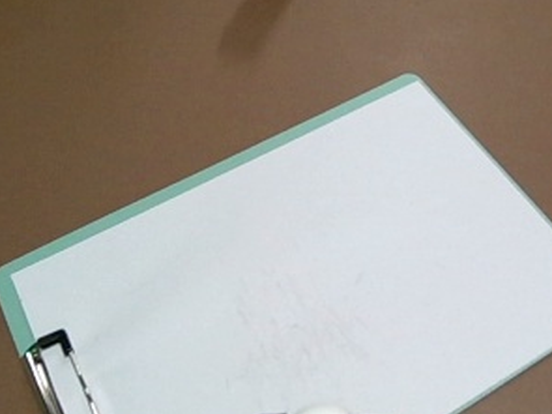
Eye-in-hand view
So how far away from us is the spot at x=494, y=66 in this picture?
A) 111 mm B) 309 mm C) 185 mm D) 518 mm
D
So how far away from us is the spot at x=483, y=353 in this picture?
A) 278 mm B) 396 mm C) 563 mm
B
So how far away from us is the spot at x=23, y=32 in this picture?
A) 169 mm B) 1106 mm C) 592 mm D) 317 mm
C
